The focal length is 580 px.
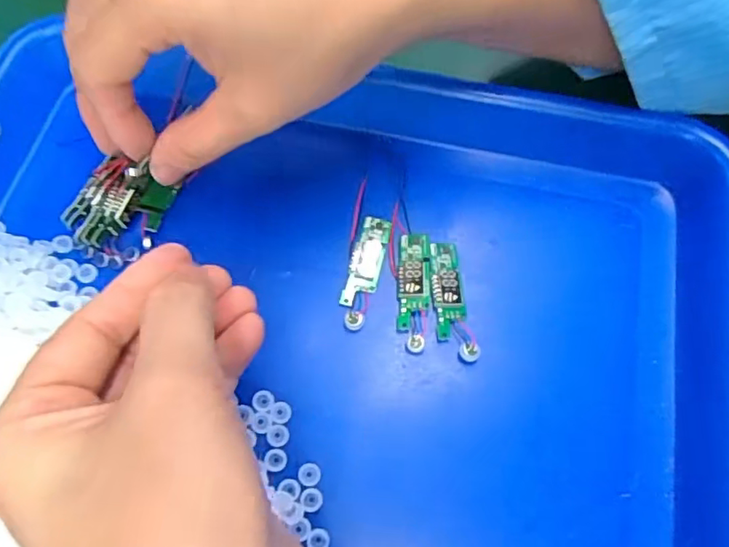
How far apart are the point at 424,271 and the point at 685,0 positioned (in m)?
0.136

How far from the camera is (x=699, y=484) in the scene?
0.232 meters

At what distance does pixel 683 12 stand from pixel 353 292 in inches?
6.30

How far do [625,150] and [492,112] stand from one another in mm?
60

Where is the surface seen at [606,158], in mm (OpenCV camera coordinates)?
(107, -51, 256)

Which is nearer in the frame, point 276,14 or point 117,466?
point 117,466

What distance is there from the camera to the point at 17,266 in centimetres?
23.6

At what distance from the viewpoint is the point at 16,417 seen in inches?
5.44

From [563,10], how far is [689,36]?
0.155 feet

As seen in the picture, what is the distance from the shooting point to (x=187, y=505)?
11.7cm

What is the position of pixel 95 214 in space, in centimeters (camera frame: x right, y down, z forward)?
(-11.3, -2.5, 24.3)

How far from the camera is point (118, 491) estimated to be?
0.119 metres

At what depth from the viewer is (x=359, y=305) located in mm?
235

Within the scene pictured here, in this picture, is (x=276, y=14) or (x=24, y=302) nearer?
(x=276, y=14)

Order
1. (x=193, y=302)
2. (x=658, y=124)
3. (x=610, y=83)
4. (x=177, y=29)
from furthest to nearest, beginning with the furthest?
(x=610, y=83) → (x=658, y=124) → (x=177, y=29) → (x=193, y=302)

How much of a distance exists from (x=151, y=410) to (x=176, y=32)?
0.368 feet

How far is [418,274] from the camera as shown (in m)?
0.236

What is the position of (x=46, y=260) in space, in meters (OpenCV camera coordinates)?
(-0.132, -0.005, 0.239)

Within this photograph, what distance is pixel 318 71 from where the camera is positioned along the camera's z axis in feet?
0.608

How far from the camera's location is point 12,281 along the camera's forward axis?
23.3 cm

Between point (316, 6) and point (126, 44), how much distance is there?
0.192ft

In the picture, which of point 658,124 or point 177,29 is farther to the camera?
point 658,124

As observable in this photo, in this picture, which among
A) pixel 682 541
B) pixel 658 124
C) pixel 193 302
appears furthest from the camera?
pixel 658 124
